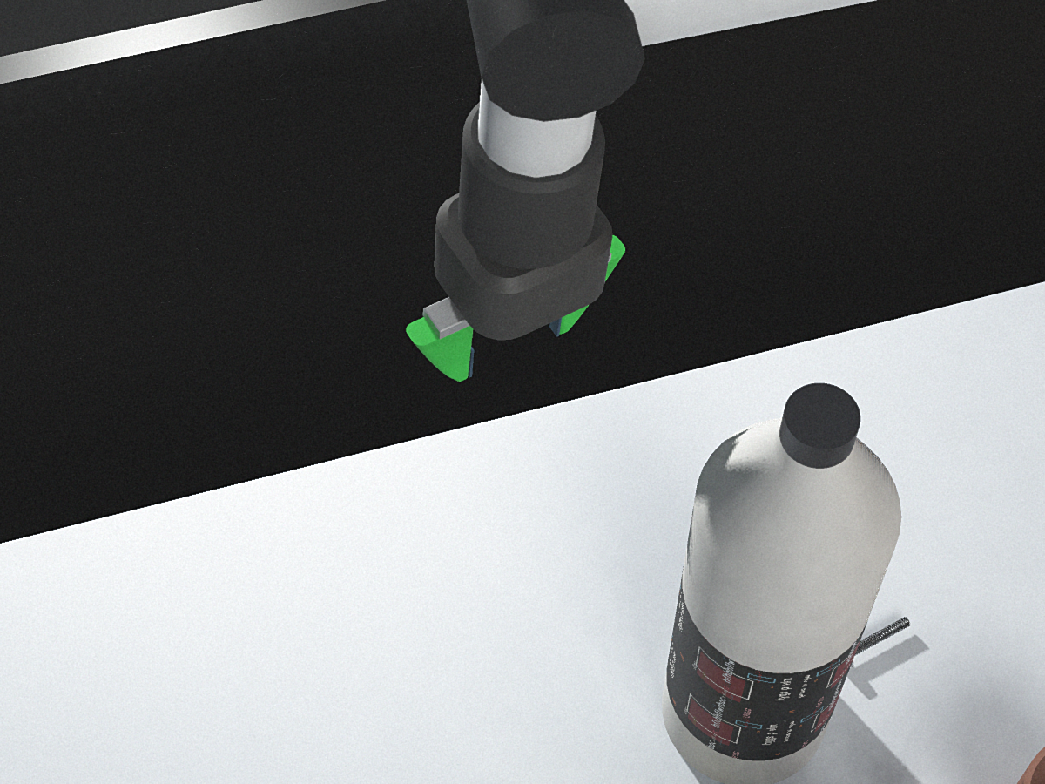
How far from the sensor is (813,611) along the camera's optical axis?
0.80 m

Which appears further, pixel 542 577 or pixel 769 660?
pixel 542 577

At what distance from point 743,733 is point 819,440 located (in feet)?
0.78

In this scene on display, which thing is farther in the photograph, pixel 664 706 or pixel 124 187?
pixel 124 187

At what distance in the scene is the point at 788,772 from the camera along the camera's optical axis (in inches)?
38.70

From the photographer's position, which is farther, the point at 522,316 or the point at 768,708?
the point at 768,708

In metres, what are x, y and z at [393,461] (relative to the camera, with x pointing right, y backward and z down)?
(-0.074, -1.088, 0.040)

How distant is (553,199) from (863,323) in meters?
0.93

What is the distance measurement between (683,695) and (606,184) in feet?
1.61

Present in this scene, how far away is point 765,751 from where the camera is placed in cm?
94.3

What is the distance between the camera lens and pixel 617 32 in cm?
64.7

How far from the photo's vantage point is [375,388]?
147.3 cm

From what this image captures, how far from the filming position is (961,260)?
156.3cm

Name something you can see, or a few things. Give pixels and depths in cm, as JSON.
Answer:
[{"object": "bottle", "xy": [777, 588], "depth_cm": 78.7}]

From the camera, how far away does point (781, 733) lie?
3.028 feet

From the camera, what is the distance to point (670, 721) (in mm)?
987

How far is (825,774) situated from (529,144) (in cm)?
43.8

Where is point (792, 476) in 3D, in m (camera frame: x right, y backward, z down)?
(0.108, -0.759, 0.034)
